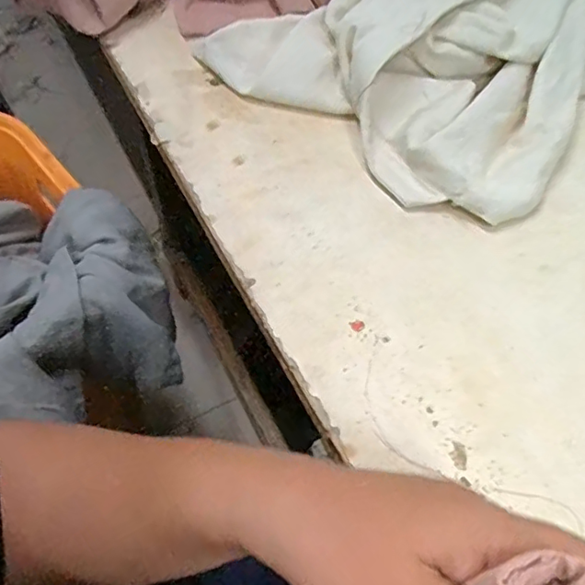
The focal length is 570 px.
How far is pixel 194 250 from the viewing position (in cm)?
99.5

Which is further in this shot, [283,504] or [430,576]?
[283,504]

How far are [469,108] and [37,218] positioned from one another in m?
0.539

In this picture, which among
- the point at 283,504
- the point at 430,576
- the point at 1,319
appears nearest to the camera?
the point at 430,576

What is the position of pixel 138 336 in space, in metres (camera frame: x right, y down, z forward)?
(-0.158, 0.045, 0.587)

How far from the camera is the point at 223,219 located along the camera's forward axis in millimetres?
429

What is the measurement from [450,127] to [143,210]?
1.023m

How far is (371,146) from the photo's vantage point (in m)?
0.458

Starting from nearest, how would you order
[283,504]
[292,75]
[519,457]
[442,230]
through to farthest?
[283,504] < [519,457] < [442,230] < [292,75]

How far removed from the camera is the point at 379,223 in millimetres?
431

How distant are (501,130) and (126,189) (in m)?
1.046

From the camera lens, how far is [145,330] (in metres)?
0.591

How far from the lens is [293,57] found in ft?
1.593

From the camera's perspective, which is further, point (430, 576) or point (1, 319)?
point (1, 319)

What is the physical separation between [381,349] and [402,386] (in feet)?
0.093

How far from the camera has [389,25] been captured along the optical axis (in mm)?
454

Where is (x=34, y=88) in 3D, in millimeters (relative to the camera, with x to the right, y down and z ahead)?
(-713, -563, 1553)

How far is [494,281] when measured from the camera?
0.405 m

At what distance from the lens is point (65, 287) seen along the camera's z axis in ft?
1.822

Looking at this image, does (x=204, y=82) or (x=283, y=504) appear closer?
(x=283, y=504)

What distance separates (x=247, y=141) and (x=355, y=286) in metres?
0.163

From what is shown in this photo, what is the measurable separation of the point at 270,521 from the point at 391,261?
24.6cm

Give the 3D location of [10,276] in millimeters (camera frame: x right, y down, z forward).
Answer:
(-307, -18, 616)
